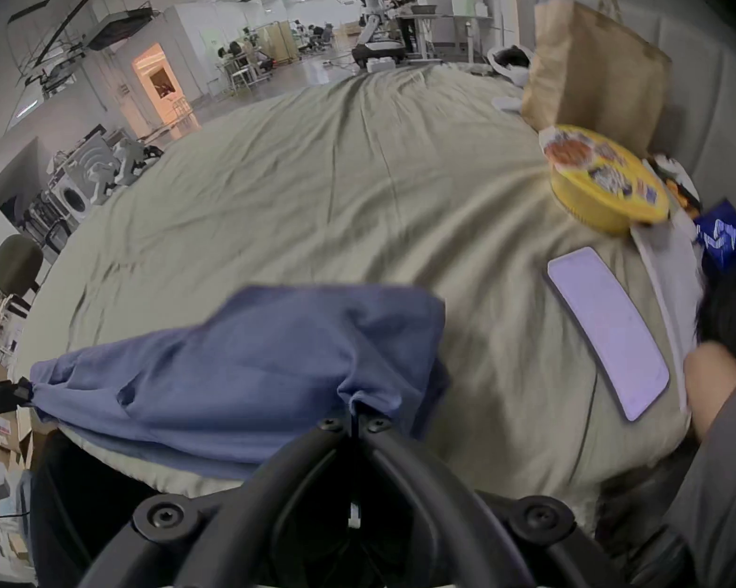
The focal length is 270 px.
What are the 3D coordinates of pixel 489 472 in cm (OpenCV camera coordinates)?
(7.8, 11.1, 13.3)

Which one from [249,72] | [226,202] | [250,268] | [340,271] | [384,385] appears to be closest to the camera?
[384,385]

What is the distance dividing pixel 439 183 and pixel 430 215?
60 millimetres

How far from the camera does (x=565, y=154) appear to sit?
0.224m

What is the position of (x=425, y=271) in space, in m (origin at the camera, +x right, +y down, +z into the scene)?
(0.050, -0.020, 0.227)

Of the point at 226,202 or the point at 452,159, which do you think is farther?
the point at 226,202

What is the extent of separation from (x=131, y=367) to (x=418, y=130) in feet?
1.657

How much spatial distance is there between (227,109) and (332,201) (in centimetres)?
475.6

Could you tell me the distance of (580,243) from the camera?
0.216 meters

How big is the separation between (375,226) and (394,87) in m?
0.550

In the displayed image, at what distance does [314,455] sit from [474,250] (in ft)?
0.712

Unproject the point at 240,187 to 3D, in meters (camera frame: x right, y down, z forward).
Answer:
(-0.201, -0.172, 0.375)

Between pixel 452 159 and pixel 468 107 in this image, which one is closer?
pixel 452 159

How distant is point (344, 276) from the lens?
0.239 metres

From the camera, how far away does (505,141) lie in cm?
33.6

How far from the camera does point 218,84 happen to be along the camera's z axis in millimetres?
4347

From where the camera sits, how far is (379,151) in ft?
1.179

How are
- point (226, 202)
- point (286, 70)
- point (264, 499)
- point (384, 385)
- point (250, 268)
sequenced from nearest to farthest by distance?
point (264, 499)
point (384, 385)
point (250, 268)
point (226, 202)
point (286, 70)

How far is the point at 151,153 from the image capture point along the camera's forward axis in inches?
29.53

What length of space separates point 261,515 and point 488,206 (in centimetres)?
30.3

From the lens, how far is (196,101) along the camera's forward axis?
14.716 ft

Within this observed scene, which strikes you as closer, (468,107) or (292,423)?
(292,423)

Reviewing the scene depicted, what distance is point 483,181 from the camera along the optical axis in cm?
28.6
